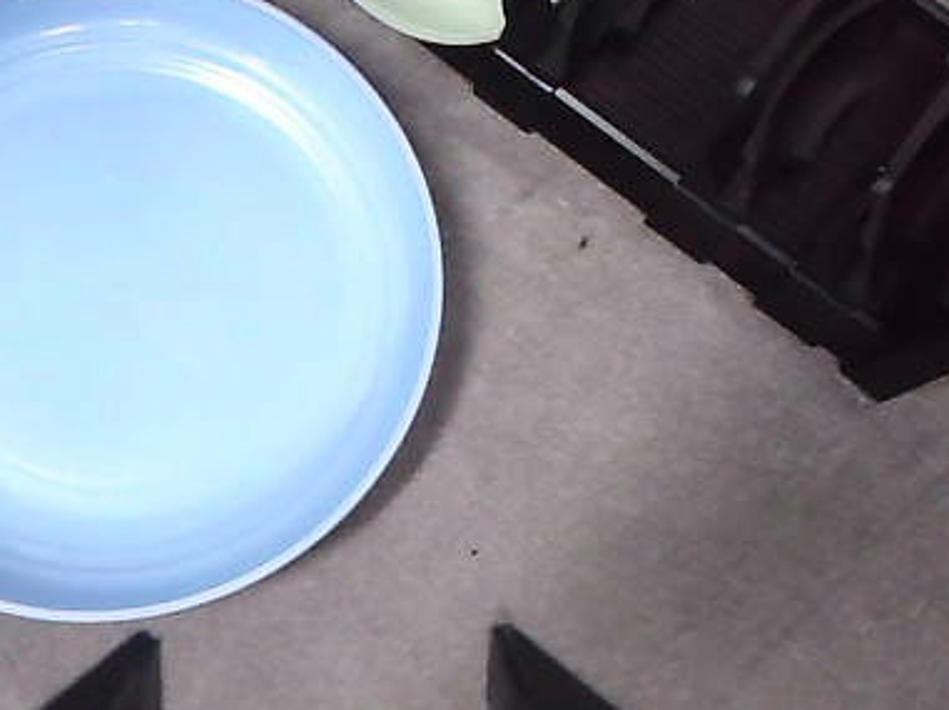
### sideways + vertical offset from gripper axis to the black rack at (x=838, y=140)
Right by 0.167 m, up by 0.018 m

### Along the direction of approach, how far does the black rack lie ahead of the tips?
0.264 m

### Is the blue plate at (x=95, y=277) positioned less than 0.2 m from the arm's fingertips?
No

